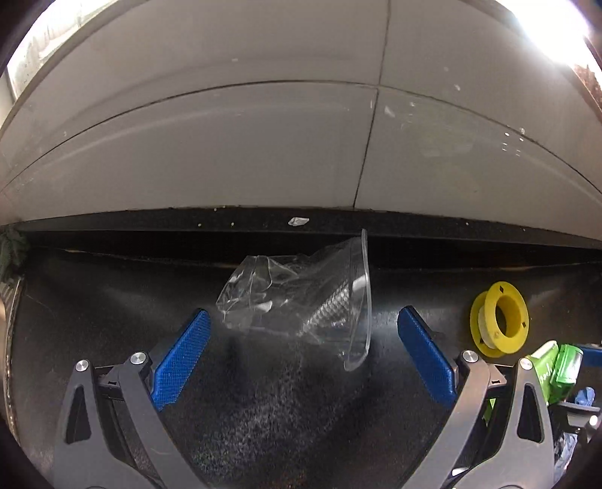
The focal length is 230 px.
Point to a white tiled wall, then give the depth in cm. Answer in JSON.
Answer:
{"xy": [301, 149], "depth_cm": 10.1}

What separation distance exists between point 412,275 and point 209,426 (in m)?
0.172

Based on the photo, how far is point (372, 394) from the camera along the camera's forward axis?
0.112 m

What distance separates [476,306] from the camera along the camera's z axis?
0.442 feet

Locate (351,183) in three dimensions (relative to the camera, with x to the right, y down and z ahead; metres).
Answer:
(0.026, -0.032, 0.117)

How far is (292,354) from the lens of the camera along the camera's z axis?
5.00 inches

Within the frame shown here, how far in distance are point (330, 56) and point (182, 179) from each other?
0.099 m

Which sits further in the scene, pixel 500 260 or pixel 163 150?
pixel 500 260

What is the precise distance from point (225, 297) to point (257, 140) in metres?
0.076

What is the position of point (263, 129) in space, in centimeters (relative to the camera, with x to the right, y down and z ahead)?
(-1.7, -5.0, 9.2)

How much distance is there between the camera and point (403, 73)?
65 millimetres

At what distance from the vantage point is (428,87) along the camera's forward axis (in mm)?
67

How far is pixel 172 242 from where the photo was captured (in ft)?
0.462

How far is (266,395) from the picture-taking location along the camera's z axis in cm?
11.2

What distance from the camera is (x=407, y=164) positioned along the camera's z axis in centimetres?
10.3

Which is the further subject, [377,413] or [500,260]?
[500,260]

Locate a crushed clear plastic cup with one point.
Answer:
(297, 298)

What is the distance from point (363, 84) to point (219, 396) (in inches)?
6.87

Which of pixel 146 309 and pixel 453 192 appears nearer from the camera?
pixel 453 192
